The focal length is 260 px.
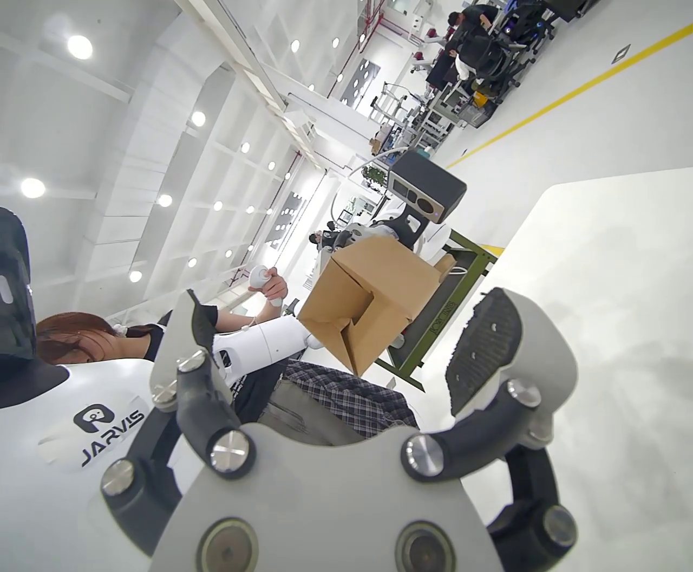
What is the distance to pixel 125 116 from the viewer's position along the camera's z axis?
3.338 metres

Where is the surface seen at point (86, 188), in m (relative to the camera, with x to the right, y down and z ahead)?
(-3.407, -1.237, 3.425)

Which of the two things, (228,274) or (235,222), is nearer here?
(235,222)

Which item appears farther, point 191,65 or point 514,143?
point 191,65

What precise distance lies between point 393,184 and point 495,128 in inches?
144.79

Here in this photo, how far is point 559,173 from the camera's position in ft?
4.799

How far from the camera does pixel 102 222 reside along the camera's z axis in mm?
3583

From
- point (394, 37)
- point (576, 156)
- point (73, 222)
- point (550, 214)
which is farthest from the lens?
point (394, 37)

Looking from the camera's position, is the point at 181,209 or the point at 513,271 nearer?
the point at 513,271

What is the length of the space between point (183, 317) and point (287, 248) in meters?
6.512

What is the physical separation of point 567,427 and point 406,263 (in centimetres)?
33.4

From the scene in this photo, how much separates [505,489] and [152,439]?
1.607ft

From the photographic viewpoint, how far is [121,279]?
4374 mm

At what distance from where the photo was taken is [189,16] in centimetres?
307.0

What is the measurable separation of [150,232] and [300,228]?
3.062 meters

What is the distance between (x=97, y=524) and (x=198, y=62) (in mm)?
4946

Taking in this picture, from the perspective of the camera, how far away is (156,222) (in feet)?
14.362

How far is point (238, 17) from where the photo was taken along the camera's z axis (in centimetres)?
349.2

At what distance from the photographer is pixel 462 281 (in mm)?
1104

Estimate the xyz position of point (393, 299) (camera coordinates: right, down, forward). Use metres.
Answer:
(0.043, 0.016, 0.189)

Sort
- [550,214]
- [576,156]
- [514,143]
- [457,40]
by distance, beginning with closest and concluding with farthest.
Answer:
[550,214]
[576,156]
[514,143]
[457,40]

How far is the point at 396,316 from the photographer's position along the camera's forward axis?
0.191 meters

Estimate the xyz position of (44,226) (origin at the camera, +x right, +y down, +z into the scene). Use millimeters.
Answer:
(-3816, -691, 3210)
